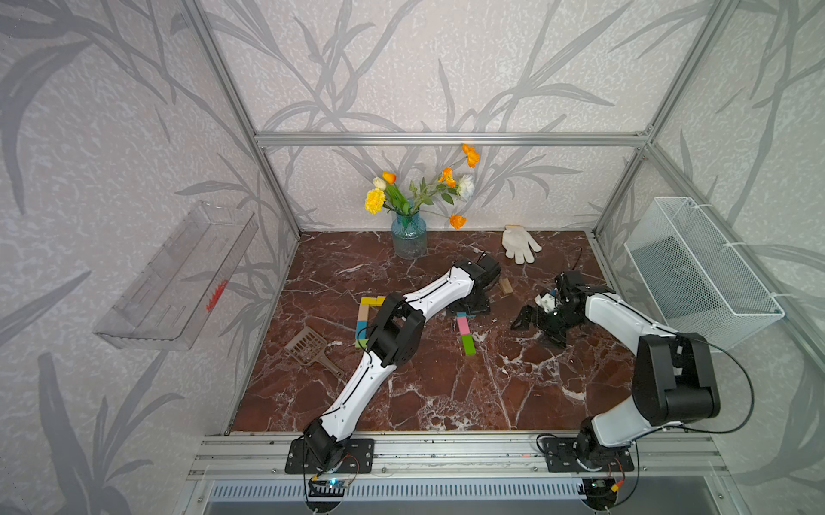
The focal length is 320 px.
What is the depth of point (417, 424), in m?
0.800
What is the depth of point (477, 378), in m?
0.874
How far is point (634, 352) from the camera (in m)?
0.513
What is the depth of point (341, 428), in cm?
64.1
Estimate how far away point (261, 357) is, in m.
0.915
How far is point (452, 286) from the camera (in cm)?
69.7
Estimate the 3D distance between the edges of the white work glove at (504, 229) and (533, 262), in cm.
16.9
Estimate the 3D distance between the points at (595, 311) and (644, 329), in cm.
12.7
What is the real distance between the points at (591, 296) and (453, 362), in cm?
43.2
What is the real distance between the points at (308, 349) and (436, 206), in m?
0.653
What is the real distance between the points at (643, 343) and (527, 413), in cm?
44.9
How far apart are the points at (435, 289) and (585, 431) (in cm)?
44.6
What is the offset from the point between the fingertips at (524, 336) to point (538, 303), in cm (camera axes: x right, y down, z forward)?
4.0, -9.2, -0.1
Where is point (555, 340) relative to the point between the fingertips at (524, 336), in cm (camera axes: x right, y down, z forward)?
5.8, -1.0, -8.1
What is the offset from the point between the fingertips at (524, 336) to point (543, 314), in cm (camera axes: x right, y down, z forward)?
3.1, -7.3, -6.8
